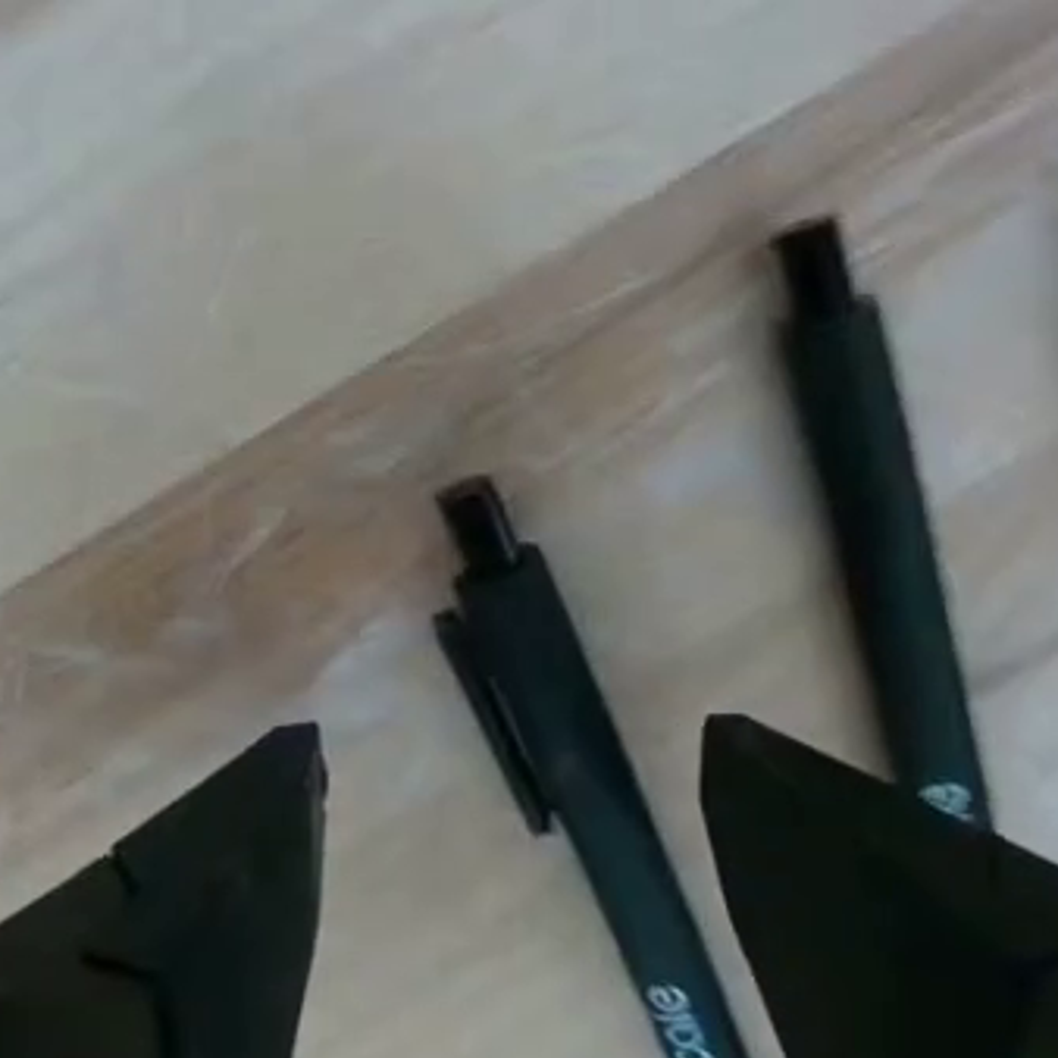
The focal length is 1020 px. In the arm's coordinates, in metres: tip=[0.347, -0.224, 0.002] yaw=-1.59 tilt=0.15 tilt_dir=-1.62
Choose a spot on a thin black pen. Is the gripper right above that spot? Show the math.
Thin black pen: at (586, 821)
Where the gripper would land: (500, 738)
Error right in the image ≈ 0.010 m
Error up in the image ≈ -0.010 m
Image right, in the arm's axes = (cos(yaw), sin(yaw)) = (cos(-1.59), sin(-1.59)) = (-0.019, -1.000)
Image up, in the arm's axes = (-sin(yaw), cos(yaw)) = (1.000, -0.019)
Move = error right × image right + error up × image up = 0.010 × (-0.019, -1.000) + (-0.010) × (1.000, -0.019) = (-0.010, -0.010) m
Goal = tip + move = (0.347, -0.224) + (-0.010, -0.010) = (0.337, -0.234) m
Distance to move = √((-0.010)² + (-0.010)²) = 0.014 m
Lined up (within 0.02 m)? 0.014 < 0.02, so yes
